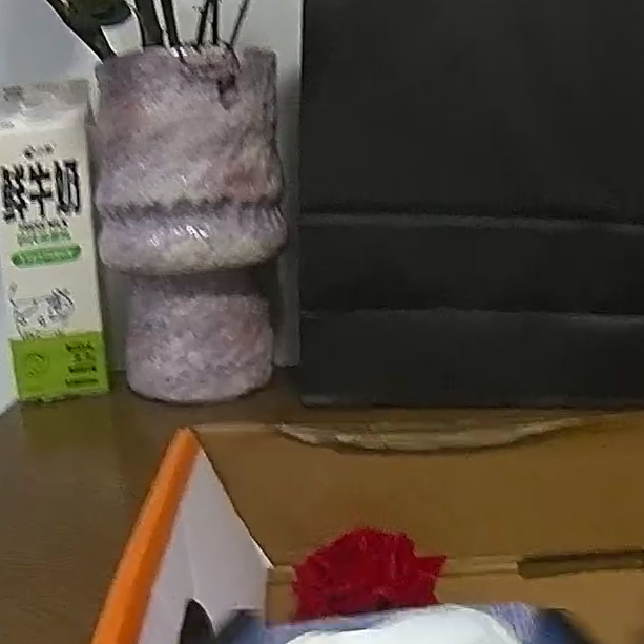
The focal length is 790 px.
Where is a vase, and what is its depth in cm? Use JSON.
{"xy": [198, 333], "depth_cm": 52.1}
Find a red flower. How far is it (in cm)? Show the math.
Position in the image: (367, 570)
Endpoints: (293, 578), (445, 562)
Span in the image = √((445 - 293)² + (578 - 562)²) = 153 px
True span ≈ 5.8 cm
Depth = focal length × true span / span in the image = 790 × 5.8 / 153 = 29.9 cm
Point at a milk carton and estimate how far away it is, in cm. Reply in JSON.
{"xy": [40, 133], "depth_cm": 48.0}
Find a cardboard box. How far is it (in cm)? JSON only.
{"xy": [601, 518], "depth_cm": 33.1}
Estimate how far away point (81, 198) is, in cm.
50.4
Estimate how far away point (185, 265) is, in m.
0.486
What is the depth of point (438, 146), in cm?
47.9
